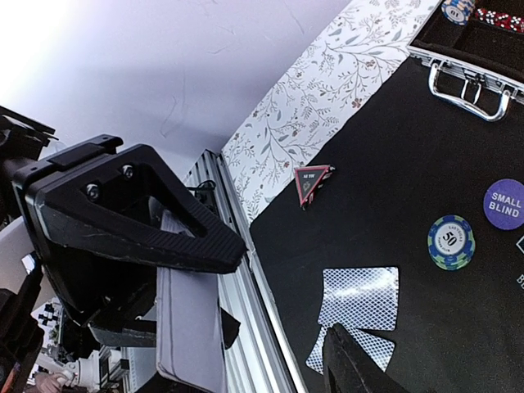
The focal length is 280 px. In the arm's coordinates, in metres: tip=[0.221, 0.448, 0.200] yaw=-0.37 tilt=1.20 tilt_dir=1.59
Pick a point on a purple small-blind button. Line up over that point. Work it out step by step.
Purple small-blind button: pixel (503, 203)
Spot straight below the gripper: (267, 337)
Error right in the image ≈ 0.112 m
Error up in the image ≈ 0.083 m
Image right, in the arm's axes = (cos(yaw), sin(yaw)) = (cos(-0.37), sin(-0.37)) = (0.932, -0.362)
Image up, in the arm's axes = (-sin(yaw), cos(yaw)) = (0.362, 0.932)
Move = error right × image right + error up × image up = 0.112 × (0.932, -0.362) + 0.083 × (0.362, 0.932) = (0.134, 0.037) m
New position = tip + move = (0.221, 0.448) + (0.134, 0.037) = (0.355, 0.485) m
Distance to move = √(0.134² + 0.037²) = 0.139 m
Lined up to begin with (within 0.02 m)? 0.139 ≥ 0.02, so no
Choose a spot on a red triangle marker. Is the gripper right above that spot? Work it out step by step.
Red triangle marker: pixel (312, 183)
Spot straight below the gripper: (267, 337)
Error right in the image ≈ -0.084 m, after correcting for the viewing angle (in raw pixels, the point is right of the landing spot)
Error up in the image ≈ 0.203 m
Image right, in the arm's axes = (cos(yaw), sin(yaw)) = (cos(-0.37), sin(-0.37)) = (0.932, -0.362)
Image up, in the arm's axes = (-sin(yaw), cos(yaw)) = (0.362, 0.932)
Move = error right × image right + error up × image up = -0.084 × (0.932, -0.362) + 0.203 × (0.362, 0.932) = (-0.005, 0.220) m
New position = tip + move = (0.221, 0.448) + (-0.005, 0.220) = (0.216, 0.668) m
Distance to move = √((-0.005)² + 0.220²) = 0.220 m
Lined up (within 0.02 m)? 0.220 ≥ 0.02, so no
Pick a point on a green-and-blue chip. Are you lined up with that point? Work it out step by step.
Green-and-blue chip: pixel (451, 241)
Spot straight below the gripper: (267, 337)
Error right in the image ≈ 0.055 m
Error up in the image ≈ 0.063 m
Image right, in the arm's axes = (cos(yaw), sin(yaw)) = (cos(-0.37), sin(-0.37)) = (0.932, -0.362)
Image up, in the arm's axes = (-sin(yaw), cos(yaw)) = (0.362, 0.932)
Move = error right × image right + error up × image up = 0.055 × (0.932, -0.362) + 0.063 × (0.362, 0.932) = (0.074, 0.039) m
New position = tip + move = (0.221, 0.448) + (0.074, 0.039) = (0.295, 0.487) m
Distance to move = √(0.074² + 0.039²) = 0.084 m
Lined up (within 0.02 m)? 0.084 ≥ 0.02, so no
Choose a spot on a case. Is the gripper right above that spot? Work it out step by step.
Case: pixel (463, 82)
Spot straight below the gripper: (267, 337)
Error right in the image ≈ 0.144 m
Error up in the image ≈ 0.227 m
Image right, in the arm's axes = (cos(yaw), sin(yaw)) = (cos(-0.37), sin(-0.37)) = (0.932, -0.362)
Image up, in the arm's axes = (-sin(yaw), cos(yaw)) = (0.362, 0.932)
Move = error right × image right + error up × image up = 0.144 × (0.932, -0.362) + 0.227 × (0.362, 0.932) = (0.216, 0.159) m
New position = tip + move = (0.221, 0.448) + (0.216, 0.159) = (0.437, 0.607) m
Distance to move = √(0.216² + 0.159²) = 0.268 m
Lined up (within 0.02 m)? 0.268 ≥ 0.02, so no
